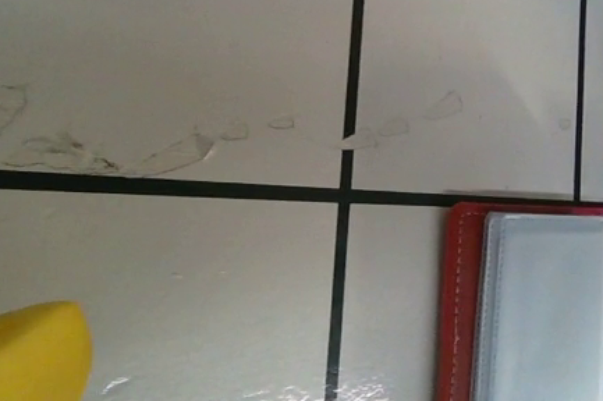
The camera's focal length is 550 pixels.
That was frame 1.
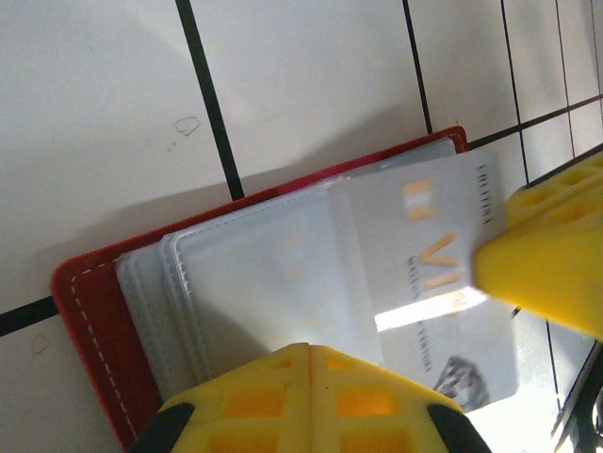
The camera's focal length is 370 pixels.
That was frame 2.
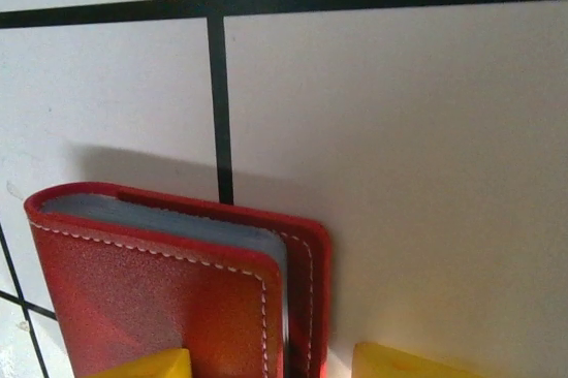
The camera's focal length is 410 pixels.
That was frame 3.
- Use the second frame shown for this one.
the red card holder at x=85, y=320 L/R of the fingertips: left
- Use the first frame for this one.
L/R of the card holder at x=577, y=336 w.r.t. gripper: right
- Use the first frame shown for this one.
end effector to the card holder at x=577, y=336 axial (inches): 2.6
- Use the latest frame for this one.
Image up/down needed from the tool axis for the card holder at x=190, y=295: up
